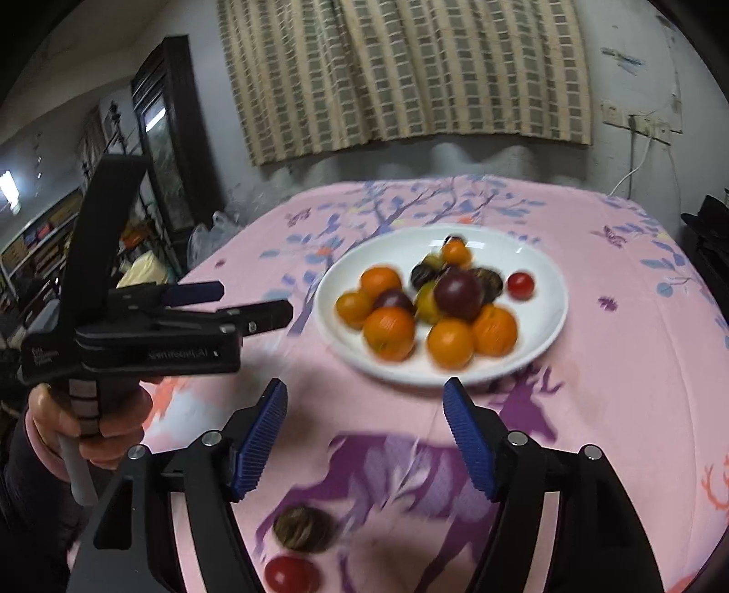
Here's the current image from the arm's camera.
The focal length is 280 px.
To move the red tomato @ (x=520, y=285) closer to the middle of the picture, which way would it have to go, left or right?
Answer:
Left.
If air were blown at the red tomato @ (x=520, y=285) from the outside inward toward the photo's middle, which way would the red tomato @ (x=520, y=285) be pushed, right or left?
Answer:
Left.
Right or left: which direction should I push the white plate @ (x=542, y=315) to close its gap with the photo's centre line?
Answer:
Left.
